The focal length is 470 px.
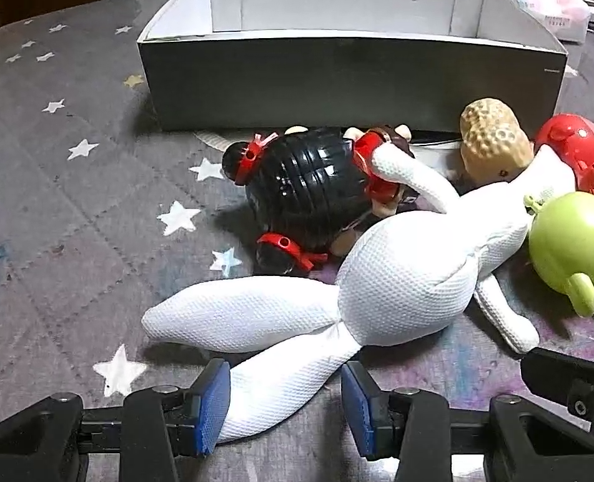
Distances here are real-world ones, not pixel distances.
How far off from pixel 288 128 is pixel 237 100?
0.040m

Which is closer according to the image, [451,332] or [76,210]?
[451,332]

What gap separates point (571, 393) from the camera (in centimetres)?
12.8

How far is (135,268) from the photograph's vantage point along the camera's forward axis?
230mm

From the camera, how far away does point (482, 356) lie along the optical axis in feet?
0.621

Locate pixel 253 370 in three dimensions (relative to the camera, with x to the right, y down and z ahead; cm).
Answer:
(-1.6, 4.8, 16.7)

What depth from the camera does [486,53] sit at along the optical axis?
254 millimetres

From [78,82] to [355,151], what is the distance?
0.315 meters

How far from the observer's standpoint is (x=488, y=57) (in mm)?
256

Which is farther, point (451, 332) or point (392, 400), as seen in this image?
point (451, 332)

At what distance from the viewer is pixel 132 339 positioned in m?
0.200

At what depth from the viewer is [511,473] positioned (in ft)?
0.216

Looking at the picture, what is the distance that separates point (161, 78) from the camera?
28.1 centimetres

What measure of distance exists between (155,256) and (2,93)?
0.336m

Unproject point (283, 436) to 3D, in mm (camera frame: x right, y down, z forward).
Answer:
(-5, 76, 169)

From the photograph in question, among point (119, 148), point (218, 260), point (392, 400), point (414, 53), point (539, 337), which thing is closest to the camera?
point (392, 400)

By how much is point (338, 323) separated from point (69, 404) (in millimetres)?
113

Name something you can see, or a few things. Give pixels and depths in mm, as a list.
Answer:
- white plush doll [403,282]: 168 mm
- red round toy [574,145]: 231 mm
- open grey box [346,70]: 270 mm
- tan peanut toy [496,138]: 241 mm
- green round toy [574,245]: 186 mm
- black-haired doll [309,195]: 210 mm
